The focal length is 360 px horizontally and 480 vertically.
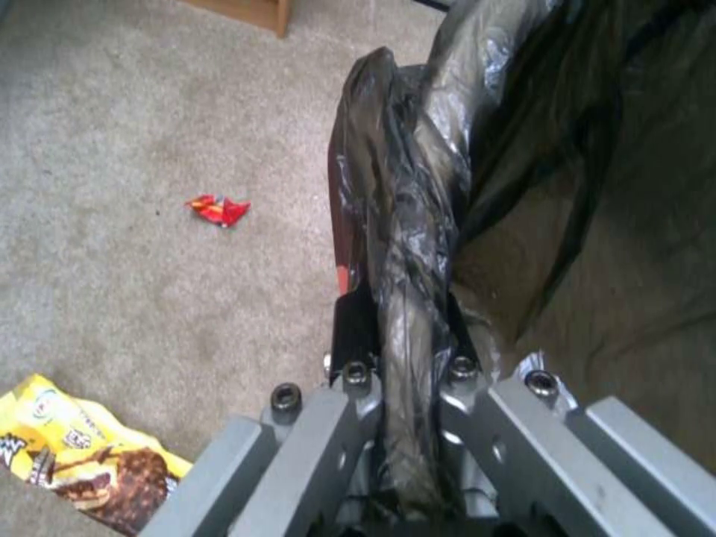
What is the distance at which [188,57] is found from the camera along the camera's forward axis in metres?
0.654

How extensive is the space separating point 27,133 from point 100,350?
28.7cm

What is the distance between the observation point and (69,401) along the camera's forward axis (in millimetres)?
356

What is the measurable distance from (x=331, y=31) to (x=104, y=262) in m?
0.597

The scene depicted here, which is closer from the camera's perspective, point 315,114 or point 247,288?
point 247,288

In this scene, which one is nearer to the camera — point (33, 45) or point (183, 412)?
point (183, 412)

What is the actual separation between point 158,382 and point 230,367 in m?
0.075

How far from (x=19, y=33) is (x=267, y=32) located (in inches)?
15.77

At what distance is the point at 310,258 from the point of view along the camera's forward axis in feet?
1.691

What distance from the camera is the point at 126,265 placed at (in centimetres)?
44.4

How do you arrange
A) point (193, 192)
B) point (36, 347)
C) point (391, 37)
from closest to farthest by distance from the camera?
point (36, 347) < point (193, 192) < point (391, 37)

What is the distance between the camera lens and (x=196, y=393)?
397mm

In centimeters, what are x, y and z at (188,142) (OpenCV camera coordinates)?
(-25.8, -15.0, 56.1)

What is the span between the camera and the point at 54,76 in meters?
0.554

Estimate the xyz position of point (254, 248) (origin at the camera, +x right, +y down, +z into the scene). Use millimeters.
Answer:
(-138, -23, 501)

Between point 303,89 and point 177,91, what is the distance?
218 millimetres

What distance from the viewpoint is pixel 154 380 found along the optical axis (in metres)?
0.392

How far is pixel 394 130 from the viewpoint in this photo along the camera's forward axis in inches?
4.98

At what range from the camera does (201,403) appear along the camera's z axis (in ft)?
1.292

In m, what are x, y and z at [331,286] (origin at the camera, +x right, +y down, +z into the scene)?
(-0.033, 0.015, 0.503)

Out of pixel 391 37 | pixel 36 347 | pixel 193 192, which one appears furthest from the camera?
pixel 391 37

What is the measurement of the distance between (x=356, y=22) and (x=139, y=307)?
0.687 metres
